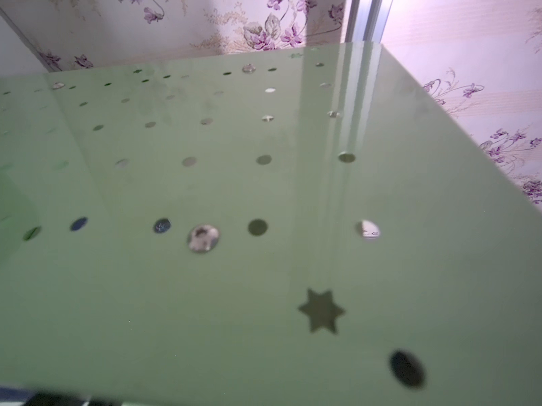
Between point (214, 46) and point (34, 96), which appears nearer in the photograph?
point (34, 96)

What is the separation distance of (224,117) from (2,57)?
30.1 centimetres

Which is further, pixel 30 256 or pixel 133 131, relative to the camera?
pixel 133 131

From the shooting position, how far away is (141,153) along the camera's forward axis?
9.4 centimetres

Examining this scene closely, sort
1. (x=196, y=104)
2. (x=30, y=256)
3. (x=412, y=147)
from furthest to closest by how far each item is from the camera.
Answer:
(x=196, y=104)
(x=412, y=147)
(x=30, y=256)

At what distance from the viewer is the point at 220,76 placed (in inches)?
5.63

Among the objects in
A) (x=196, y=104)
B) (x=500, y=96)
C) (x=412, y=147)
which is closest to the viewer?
(x=412, y=147)

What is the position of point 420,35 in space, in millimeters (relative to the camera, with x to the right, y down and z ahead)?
(191, -203, 313)

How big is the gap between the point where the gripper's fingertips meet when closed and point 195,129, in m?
0.087

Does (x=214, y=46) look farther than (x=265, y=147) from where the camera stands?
Yes

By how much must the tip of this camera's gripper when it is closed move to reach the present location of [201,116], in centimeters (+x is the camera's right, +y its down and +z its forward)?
(-2.5, -9.1, 1.7)

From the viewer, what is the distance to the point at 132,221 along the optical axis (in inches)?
2.79

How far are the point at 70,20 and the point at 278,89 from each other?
0.318m

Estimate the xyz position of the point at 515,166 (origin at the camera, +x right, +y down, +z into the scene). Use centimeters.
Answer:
(48.4, -6.9, 50.8)

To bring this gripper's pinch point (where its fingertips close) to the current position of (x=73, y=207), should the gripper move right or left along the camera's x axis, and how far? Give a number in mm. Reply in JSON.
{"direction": "left", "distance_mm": 61}

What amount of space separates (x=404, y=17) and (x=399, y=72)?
0.241 meters

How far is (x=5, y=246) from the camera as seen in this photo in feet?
0.218

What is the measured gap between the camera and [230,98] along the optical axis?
0.122 m

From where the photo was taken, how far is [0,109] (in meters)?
0.138

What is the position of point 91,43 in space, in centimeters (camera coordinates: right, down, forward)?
(-23.8, -19.7, 27.7)

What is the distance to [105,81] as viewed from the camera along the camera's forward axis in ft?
0.510

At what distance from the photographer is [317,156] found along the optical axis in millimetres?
86

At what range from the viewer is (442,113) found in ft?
0.334

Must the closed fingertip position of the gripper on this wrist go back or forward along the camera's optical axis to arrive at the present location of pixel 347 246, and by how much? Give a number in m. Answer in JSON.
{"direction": "back", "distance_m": 0.032}

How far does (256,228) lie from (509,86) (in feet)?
1.626

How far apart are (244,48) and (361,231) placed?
1.089 ft

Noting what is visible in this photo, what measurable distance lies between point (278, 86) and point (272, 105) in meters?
0.021
